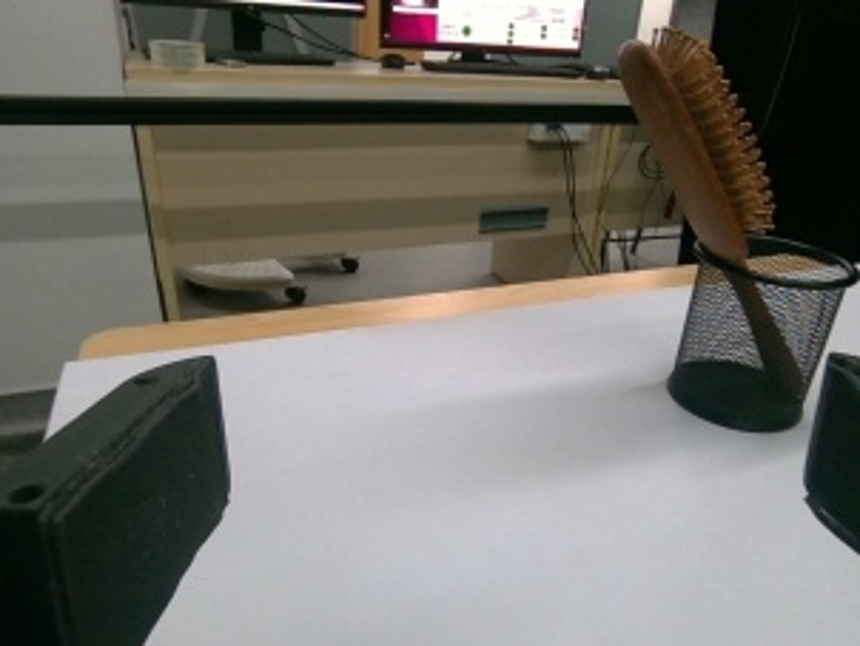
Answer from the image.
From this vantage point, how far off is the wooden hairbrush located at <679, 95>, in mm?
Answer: 296 mm, roughly.
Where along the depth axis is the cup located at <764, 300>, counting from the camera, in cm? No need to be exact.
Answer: 34 cm.
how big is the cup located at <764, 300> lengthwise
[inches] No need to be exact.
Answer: Roughly 5 in at its longest.
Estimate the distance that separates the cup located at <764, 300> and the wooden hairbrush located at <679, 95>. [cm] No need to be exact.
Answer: roughly 12 cm
